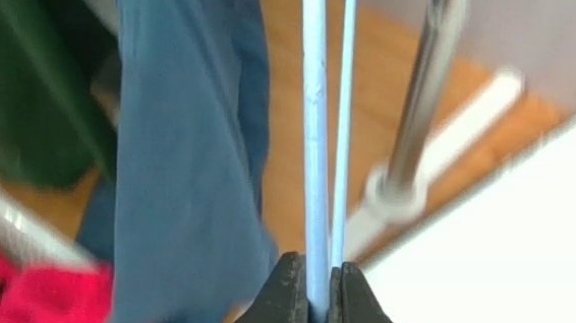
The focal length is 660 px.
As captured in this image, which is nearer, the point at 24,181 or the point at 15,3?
the point at 15,3

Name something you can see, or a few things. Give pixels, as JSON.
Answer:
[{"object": "hanger", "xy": [312, 78]}]

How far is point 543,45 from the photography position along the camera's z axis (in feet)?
1.995

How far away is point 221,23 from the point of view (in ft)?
1.626

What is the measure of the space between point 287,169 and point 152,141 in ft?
1.106

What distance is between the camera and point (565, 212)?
1.411ft

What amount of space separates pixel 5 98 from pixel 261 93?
0.805 feet

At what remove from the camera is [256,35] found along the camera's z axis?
1.891 feet

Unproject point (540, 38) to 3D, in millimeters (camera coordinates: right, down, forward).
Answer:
(236, -115, 604)

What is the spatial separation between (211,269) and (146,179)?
0.280ft

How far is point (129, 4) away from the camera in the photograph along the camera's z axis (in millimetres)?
250

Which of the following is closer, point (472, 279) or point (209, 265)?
point (209, 265)

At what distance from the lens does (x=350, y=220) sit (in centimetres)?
57.8

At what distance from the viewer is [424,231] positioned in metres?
0.481

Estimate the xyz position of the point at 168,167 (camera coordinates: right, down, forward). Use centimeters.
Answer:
(-5.3, 0.3, 29.5)

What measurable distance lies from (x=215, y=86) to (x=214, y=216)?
7.0 centimetres

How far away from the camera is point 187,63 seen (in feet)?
0.866

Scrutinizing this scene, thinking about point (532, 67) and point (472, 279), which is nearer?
point (472, 279)
